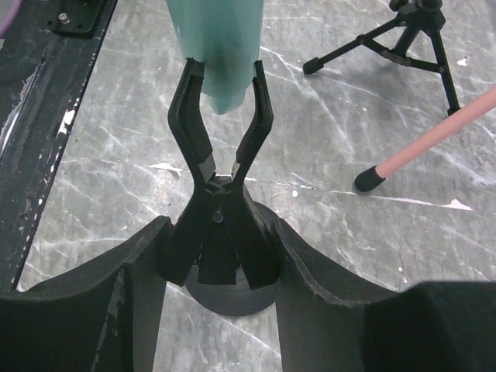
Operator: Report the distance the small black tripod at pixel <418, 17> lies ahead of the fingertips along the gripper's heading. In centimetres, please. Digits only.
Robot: 24.3
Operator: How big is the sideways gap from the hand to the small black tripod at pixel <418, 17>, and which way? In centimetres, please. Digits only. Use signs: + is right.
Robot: 18.1
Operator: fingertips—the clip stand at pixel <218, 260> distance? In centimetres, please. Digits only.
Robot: 2.6
